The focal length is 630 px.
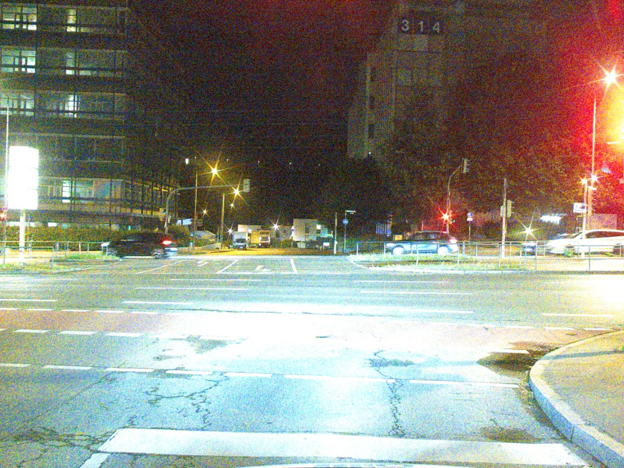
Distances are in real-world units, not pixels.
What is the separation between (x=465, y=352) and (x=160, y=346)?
4.16m

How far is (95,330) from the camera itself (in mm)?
9800

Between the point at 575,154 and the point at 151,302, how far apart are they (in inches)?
1707

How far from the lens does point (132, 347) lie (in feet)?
27.7

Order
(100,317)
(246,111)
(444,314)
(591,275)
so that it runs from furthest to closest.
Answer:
(246,111) > (591,275) > (444,314) > (100,317)

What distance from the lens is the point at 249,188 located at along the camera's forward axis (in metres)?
52.8

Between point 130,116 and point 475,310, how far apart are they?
168ft

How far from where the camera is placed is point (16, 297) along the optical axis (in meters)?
14.6

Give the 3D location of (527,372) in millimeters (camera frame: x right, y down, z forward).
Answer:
(2565, 1563, 7416)

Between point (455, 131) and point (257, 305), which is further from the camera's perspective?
point (455, 131)

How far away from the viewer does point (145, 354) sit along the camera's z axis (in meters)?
8.02

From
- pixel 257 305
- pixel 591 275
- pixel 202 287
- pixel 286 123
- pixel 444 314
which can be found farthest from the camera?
pixel 286 123

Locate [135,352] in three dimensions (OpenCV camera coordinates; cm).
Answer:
(-222, 142, 803)

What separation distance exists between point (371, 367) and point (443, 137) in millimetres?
52152

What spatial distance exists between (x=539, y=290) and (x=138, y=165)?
52.6 metres

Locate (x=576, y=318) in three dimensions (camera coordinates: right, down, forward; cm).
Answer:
(530, 161, 1249)

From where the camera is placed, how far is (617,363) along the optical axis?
7.55 meters

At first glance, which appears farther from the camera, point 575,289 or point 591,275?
point 591,275

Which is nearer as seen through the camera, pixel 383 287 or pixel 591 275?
pixel 383 287

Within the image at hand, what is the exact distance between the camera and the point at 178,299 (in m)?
14.5

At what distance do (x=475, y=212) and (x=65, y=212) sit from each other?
39124mm

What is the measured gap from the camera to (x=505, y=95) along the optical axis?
5328 centimetres

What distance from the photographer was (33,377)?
659cm
